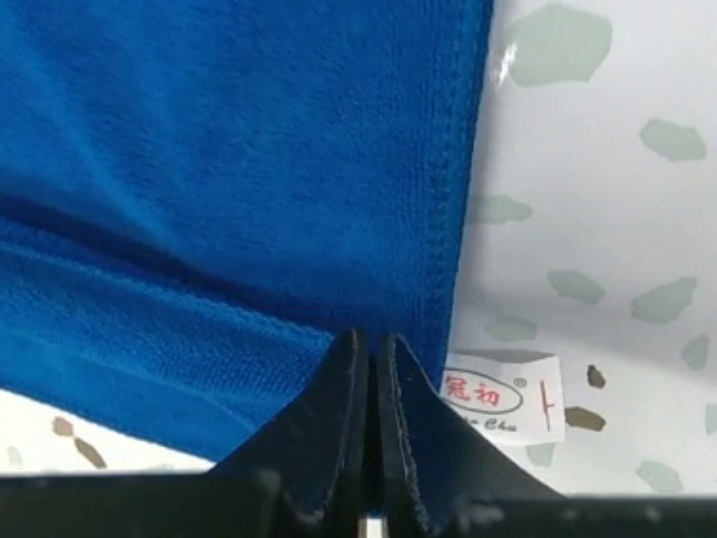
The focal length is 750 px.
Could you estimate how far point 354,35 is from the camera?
0.460ft

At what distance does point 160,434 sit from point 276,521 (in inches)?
7.85

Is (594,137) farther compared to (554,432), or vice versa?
(554,432)

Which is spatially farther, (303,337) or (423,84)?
(303,337)

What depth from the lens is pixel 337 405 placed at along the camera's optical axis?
102 mm

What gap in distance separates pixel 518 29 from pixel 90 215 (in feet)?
0.38

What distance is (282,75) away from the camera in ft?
0.49

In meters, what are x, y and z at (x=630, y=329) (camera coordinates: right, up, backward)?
(0.056, -0.013, -0.152)

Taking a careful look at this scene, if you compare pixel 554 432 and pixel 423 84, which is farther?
pixel 554 432

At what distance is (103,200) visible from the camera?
0.19 metres

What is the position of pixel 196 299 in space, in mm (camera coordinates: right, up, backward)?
(-40, -8, -188)

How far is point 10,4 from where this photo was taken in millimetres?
167

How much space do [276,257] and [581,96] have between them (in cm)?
7.7

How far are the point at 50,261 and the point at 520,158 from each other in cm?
12.8

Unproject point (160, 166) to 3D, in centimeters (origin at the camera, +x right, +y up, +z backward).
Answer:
(-4.5, 2.4, -17.3)

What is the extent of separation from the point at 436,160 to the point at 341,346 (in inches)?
1.66

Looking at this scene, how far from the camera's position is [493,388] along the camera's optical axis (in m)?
0.17

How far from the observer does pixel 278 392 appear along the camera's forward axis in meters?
0.19

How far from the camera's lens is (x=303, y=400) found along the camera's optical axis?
0.346 feet

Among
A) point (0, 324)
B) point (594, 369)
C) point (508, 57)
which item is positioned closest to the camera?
point (508, 57)

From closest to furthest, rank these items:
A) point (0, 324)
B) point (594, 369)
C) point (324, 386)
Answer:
1. point (324, 386)
2. point (594, 369)
3. point (0, 324)

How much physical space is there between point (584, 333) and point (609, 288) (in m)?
0.01

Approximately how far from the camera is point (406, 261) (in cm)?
16.1
